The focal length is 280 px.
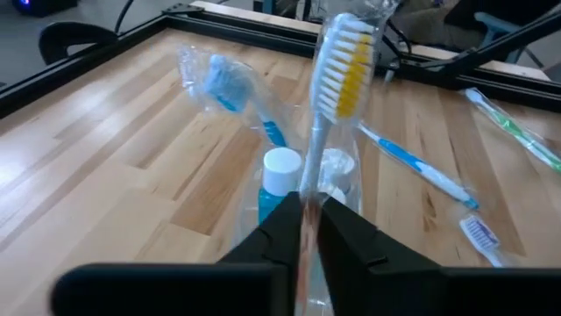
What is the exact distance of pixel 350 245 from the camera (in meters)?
0.067

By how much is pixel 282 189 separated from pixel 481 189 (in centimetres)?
25.5

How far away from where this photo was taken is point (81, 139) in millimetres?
300

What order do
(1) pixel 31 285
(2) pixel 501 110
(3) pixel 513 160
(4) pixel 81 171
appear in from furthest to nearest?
1. (2) pixel 501 110
2. (3) pixel 513 160
3. (4) pixel 81 171
4. (1) pixel 31 285

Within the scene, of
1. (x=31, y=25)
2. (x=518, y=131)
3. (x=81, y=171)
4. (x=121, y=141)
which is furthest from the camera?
(x=31, y=25)

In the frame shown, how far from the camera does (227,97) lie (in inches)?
4.97

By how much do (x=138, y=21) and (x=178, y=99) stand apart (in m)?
0.245

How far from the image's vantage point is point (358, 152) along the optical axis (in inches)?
12.83

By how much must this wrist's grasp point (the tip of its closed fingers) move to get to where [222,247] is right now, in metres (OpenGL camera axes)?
(-0.058, -0.050, -0.116)

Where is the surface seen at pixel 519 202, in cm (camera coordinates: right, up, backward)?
(24.7, -4.4, -29.3)

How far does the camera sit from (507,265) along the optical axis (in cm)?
23.6

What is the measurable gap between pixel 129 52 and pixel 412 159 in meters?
0.450

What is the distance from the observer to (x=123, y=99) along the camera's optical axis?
1.177 feet

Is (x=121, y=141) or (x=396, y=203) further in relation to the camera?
(x=121, y=141)

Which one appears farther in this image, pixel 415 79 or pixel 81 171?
pixel 415 79

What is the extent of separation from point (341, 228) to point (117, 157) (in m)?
0.279

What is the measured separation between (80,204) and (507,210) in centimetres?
40.2

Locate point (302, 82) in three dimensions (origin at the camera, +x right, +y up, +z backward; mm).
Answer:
(31, 120, -435)

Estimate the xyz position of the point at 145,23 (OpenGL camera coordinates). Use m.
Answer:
(-0.243, 0.243, -0.500)

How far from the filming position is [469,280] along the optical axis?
0.035 metres

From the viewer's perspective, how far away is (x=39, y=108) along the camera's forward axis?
1.083 ft

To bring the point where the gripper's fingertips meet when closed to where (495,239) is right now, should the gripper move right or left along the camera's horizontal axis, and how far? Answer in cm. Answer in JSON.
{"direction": "right", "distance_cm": 16.8}

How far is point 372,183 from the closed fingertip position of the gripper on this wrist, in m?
0.200

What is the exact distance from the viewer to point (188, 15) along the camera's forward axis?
1.814 ft

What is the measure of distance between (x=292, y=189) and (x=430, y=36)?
178.4 cm

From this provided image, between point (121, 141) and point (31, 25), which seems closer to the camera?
point (121, 141)

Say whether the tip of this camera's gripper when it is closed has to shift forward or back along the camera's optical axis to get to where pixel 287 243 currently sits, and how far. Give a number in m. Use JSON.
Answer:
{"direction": "back", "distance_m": 0.042}
